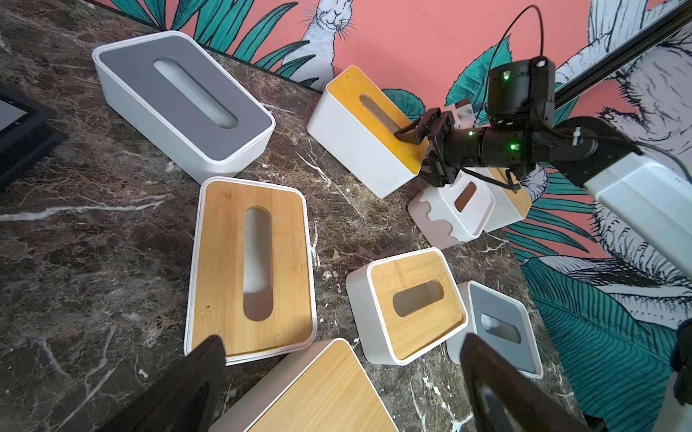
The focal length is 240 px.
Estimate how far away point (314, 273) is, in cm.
35.3
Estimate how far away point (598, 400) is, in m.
0.567
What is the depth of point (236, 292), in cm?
23.7
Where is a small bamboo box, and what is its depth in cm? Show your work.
Position in the image: (251, 302)
Edges: (191, 267), (312, 278)
Apparent size = sqrt((312 - 191)^2 + (278 - 267)^2) = 121 px
Real size ≈ 12.2 cm
Distance = focal length * real size / apparent size = 240 * 12.2 / 121 = 24.2 cm
